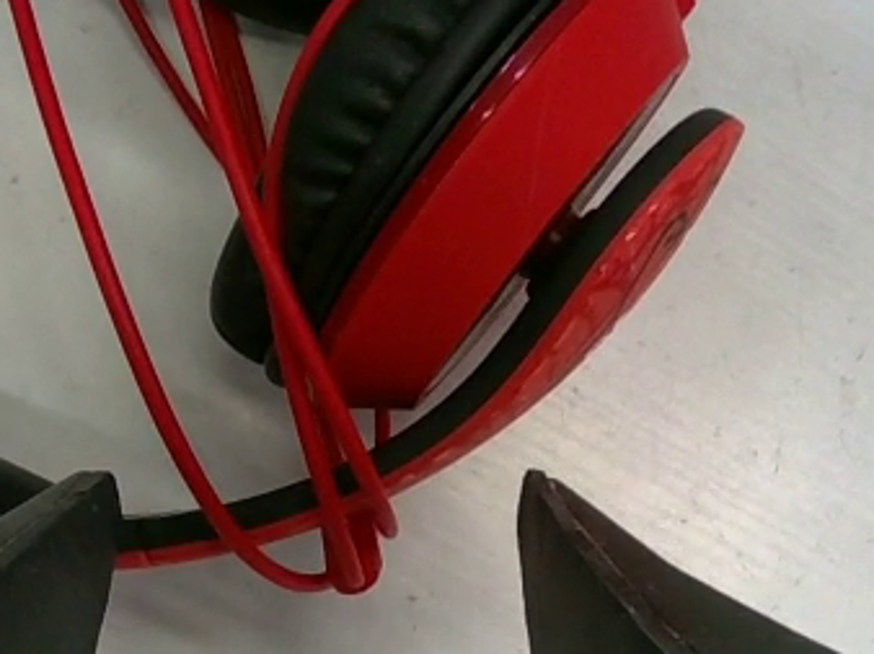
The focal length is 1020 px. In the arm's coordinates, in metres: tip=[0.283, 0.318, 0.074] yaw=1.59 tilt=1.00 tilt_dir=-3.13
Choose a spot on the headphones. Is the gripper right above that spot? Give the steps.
Headphones: at (487, 182)
Going straight down, the gripper lands at: (314, 502)
Error right in the picture ≈ 0.022 m
Error up in the picture ≈ 0.041 m
Picture right, in the arm's axes = (cos(yaw), sin(yaw)) = (cos(1.59), sin(1.59)) = (-0.019, 1.000)
Picture up, in the arm's axes = (-sin(yaw), cos(yaw)) = (-1.000, -0.019)
Move = error right · picture right + error up · picture up = 0.022 · (-0.019, 1.000) + 0.041 · (-1.000, -0.019) = (-0.041, 0.021) m
New position = tip + move = (0.283, 0.318) + (-0.041, 0.021) = (0.242, 0.339) m
Length of the move = √((-0.041)² + 0.021²) = 0.046 m
Lined up (within 0.02 m)? 0.046 ≥ 0.02, so no
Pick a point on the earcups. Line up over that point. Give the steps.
Earcups: at (381, 68)
Going straight down, the gripper lands at: (314, 502)
Error right in the picture ≈ 0.009 m
Error up in the picture ≈ 0.054 m
Picture right, in the arm's axes = (cos(yaw), sin(yaw)) = (cos(1.59), sin(1.59)) = (-0.019, 1.000)
Picture up, in the arm's axes = (-sin(yaw), cos(yaw)) = (-1.000, -0.019)
Move = error right · picture right + error up · picture up = 0.009 · (-0.019, 1.000) + 0.054 · (-1.000, -0.019) = (-0.054, 0.008) m
New position = tip + move = (0.283, 0.318) + (-0.054, 0.008) = (0.229, 0.326) m
Length of the move = √((-0.054)² + 0.008²) = 0.055 m
Lined up before the move (within 0.02 m)? 0.055 ≥ 0.02, so no
